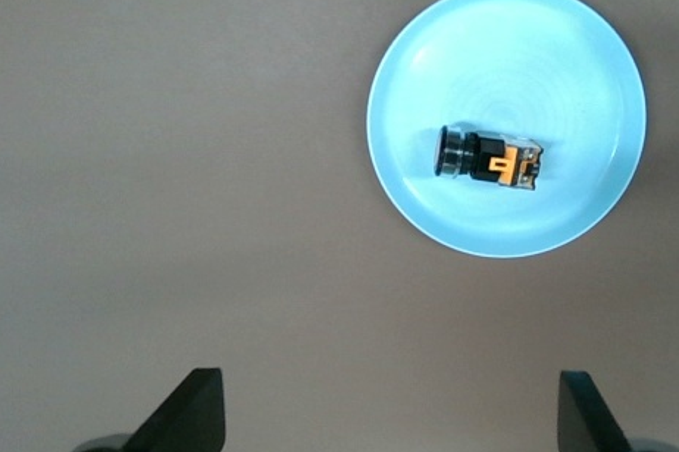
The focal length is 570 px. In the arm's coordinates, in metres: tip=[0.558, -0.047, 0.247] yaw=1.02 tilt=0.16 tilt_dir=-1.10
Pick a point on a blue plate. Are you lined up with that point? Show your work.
Blue plate: at (518, 59)
Where the gripper would land: (442, 193)
Error right in the picture ≈ 0.053 m
Error up in the picture ≈ 0.094 m
Picture right, in the arm's axes = (cos(yaw), sin(yaw)) = (cos(1.02), sin(1.02)) = (0.523, 0.852)
Picture up, in the arm's axes = (-sin(yaw), cos(yaw)) = (-0.852, 0.523)
Move = error right · picture right + error up · picture up = 0.053 · (0.523, 0.852) + 0.094 · (-0.852, 0.523) = (-0.052, 0.094) m
Target = tip + move = (0.558, -0.047) + (-0.052, 0.094) = (0.506, 0.047) m
Length of the move = √((-0.052)² + 0.094²) = 0.107 m
Lined up (within 0.02 m)? 0.107 ≥ 0.02, so no
